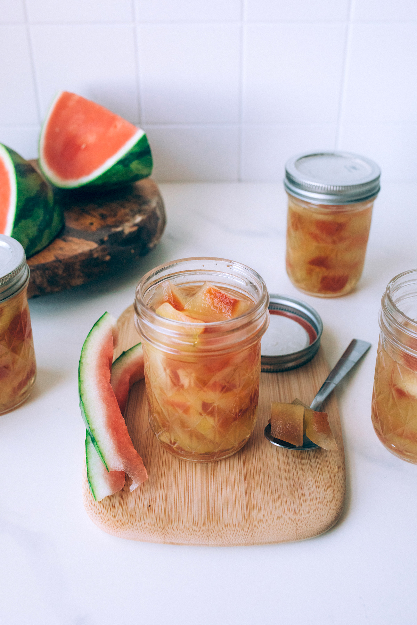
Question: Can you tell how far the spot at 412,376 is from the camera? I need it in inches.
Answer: 16.1

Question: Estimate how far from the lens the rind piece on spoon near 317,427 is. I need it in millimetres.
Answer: 427

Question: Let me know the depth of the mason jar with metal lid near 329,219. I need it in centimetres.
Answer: 54.3

